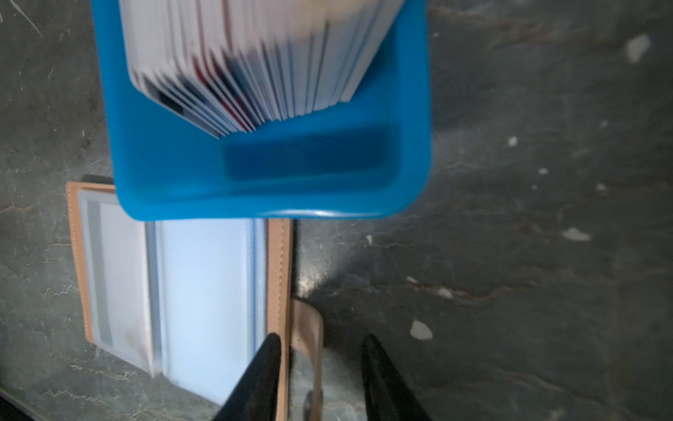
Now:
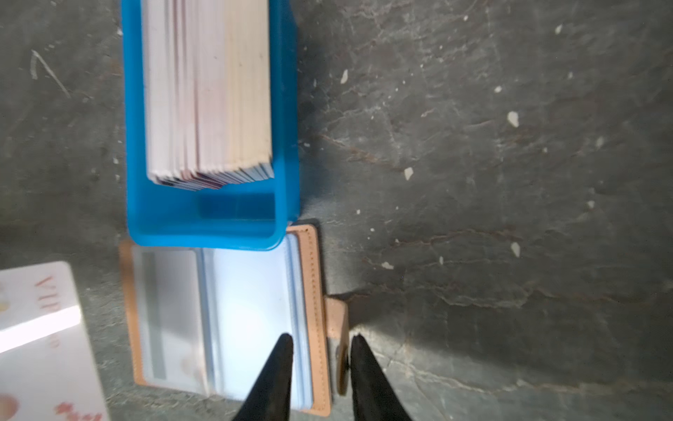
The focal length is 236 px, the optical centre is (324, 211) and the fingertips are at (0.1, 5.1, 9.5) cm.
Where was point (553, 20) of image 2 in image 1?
out of view
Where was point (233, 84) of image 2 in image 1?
out of view
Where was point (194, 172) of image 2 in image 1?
[221, 56]
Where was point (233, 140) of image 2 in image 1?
out of view
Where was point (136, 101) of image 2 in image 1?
out of view
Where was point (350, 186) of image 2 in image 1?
[495, 94]
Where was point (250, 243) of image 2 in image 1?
[337, 205]
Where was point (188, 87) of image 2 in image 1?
out of view
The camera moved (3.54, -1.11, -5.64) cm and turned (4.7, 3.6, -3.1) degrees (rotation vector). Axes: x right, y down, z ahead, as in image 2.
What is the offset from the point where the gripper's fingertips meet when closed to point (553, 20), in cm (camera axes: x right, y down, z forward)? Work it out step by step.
Same point in image 1: out of view, so can't triangulate
Estimated depth ≈ 10.6 cm
Right of the camera ≈ 10.3 cm
Down from the camera ≈ -8.0 cm
From the fingertips = (right, down, depth) - fingertips = (10.3, -8.0, 10.6) - (0.1, 5.1, 9.5) = (10.2, -13.1, 1.1) cm
Between the fingers? no
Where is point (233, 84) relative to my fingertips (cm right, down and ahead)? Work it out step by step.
Same point in image 1: out of view, so can't triangulate
Estimated depth ≈ 9.8 cm
Right of the camera ≈ -3.8 cm
Down from the camera ≈ -4.9 cm
From the fingertips = (right, down, depth) - fingertips = (-3.8, -4.9, 9.8) - (0.1, 5.1, 9.5) = (-3.9, -10.0, 0.3) cm
Between the fingers? no
